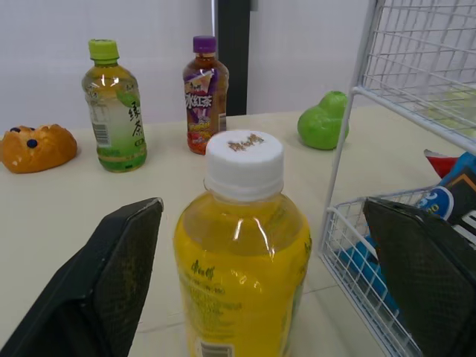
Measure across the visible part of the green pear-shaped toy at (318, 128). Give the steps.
Physical size ≈ 7.9 cm
Edge pixels: (314, 147), (326, 94)
Size in pixels = √((326 - 314)² + (147 - 94)²) = 54 px
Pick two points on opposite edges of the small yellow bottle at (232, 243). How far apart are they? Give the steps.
Physical size ≈ 5.8 cm
Edge pixels: (174, 243), (311, 243)
Size in pixels = 311 - 174 = 137 px
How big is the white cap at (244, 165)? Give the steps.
Physical size ≈ 2.7 cm
Edge pixels: (207, 165), (282, 165)
Size in pixels = 282 - 207 = 75 px
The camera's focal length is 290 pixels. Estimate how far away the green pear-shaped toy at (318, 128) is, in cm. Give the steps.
Depth = focal length × physical size / size in pixels = 290 × 7.9 / 54 = 42.4 cm
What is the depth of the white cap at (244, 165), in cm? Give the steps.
Depth = focal length × physical size / size in pixels = 290 × 2.7 / 75 = 10.4 cm
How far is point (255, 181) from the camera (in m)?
0.101
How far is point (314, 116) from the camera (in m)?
0.432
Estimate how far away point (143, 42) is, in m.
0.583
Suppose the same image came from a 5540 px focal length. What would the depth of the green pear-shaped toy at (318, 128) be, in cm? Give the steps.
Depth = focal length × physical size / size in pixels = 5540 × 7.9 / 54 = 810.5 cm
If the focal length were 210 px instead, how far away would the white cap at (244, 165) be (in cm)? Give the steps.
Depth = focal length × physical size / size in pixels = 210 × 2.7 / 75 = 7.6 cm
